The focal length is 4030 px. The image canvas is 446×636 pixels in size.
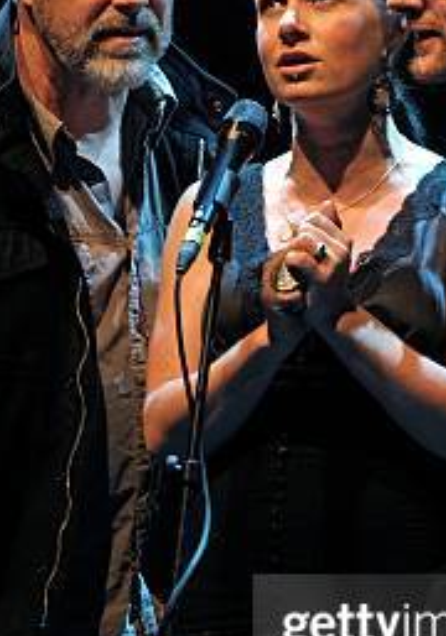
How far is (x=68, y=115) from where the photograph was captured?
20.0 feet

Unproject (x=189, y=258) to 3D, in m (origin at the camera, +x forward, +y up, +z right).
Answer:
(4.72, 0.07, -0.04)

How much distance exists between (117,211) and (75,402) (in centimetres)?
47

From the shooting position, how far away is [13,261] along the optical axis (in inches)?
227

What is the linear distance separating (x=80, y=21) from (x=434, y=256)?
648 millimetres

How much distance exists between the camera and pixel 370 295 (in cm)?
569

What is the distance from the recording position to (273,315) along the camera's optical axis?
5.34 meters

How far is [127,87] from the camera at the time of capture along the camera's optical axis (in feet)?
19.5

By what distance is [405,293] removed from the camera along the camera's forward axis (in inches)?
223

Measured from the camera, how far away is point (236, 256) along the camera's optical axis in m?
5.90

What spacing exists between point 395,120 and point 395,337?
97 cm

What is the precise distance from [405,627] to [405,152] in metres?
0.79

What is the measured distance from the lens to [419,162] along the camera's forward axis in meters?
6.03

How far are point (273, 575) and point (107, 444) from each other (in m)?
0.38

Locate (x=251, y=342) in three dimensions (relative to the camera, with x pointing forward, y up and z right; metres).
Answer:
(5.46, -0.03, 0.04)

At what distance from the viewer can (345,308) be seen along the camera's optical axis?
210 inches

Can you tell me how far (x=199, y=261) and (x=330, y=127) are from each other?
32cm

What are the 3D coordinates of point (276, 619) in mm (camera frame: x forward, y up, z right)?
(5649, -424, 75)
